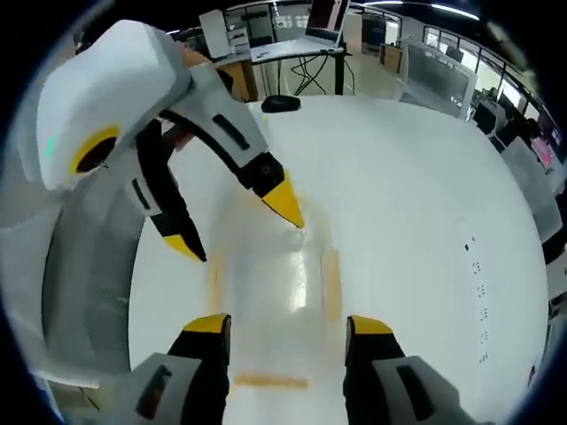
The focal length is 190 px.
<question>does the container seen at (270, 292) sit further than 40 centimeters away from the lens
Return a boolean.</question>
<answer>false</answer>
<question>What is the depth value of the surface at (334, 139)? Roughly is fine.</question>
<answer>I'd say 34 centimeters.</answer>
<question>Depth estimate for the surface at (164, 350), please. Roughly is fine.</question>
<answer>The surface at (164, 350) sits about 19 centimeters away.</answer>
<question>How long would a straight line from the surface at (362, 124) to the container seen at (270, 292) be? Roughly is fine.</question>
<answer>Looks like 40 centimeters.</answer>
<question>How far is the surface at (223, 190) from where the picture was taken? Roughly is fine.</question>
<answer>Roughly 30 centimeters.</answer>
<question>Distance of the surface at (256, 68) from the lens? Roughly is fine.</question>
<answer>Approximately 128 centimeters.</answer>
